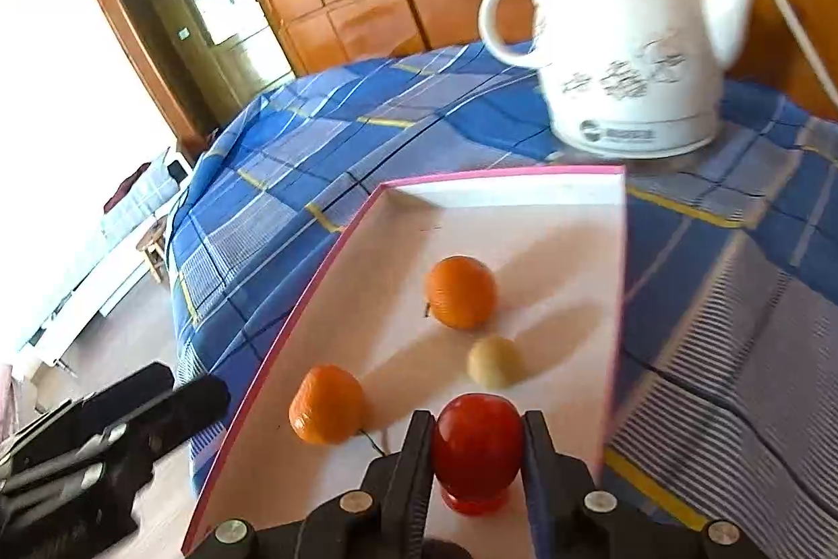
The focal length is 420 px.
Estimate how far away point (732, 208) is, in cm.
22.6
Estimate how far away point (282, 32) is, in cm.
106.1
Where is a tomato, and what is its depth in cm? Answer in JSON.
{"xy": [479, 427], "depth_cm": 10.6}
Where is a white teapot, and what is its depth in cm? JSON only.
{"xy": [632, 56], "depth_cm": 21.6}
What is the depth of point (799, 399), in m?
0.151
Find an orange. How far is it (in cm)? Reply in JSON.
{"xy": [460, 287], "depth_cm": 20.9}
